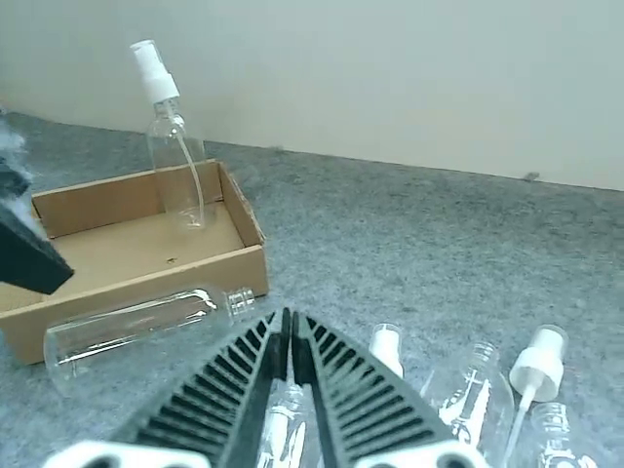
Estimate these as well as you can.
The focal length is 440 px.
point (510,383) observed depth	24 centimetres.
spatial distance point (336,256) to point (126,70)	38 centimetres.
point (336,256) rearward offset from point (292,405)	11 centimetres.
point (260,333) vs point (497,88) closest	Point (260,333).
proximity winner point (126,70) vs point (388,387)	Point (388,387).
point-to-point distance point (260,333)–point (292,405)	12 centimetres.
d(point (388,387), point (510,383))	17 centimetres.
